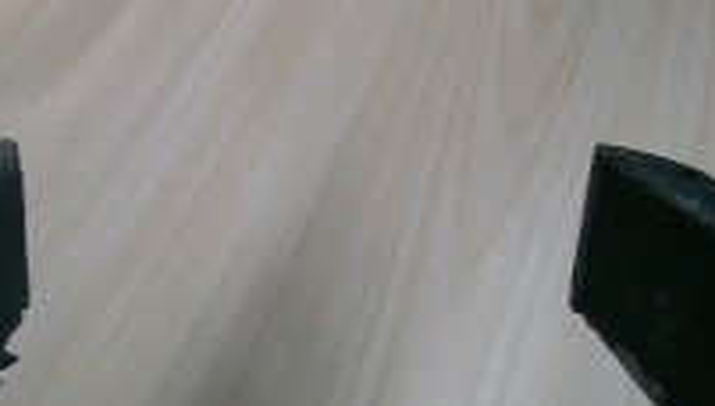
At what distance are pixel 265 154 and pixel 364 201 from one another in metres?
0.025

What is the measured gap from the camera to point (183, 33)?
0.188 meters

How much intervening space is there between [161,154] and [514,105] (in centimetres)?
9.4

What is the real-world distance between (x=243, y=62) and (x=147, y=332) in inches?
2.85

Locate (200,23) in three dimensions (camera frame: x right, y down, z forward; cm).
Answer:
(-4.0, -4.6, 19.1)

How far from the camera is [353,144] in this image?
0.617 feet

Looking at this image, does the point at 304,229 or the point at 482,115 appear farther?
the point at 482,115

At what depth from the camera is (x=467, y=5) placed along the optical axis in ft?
0.722

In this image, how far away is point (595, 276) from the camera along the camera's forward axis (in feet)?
0.293

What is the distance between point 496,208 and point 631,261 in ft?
0.357

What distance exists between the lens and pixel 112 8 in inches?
7.28

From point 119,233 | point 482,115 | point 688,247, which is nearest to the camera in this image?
point 688,247

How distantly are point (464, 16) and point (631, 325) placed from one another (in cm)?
15.0

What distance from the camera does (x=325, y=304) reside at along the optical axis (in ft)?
0.551

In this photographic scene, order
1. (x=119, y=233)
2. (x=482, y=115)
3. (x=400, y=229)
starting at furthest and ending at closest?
(x=482, y=115)
(x=400, y=229)
(x=119, y=233)

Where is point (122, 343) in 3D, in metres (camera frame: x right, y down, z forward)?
(-0.047, 0.028, 0.151)

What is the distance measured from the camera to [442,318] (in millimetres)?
175

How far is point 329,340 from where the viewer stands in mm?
165

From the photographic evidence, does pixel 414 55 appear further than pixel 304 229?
Yes

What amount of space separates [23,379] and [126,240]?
35mm

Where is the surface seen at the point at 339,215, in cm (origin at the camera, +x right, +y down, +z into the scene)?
(-0.5, 0.3, 17.8)

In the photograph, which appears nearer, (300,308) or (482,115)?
(300,308)

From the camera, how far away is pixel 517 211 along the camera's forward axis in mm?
193
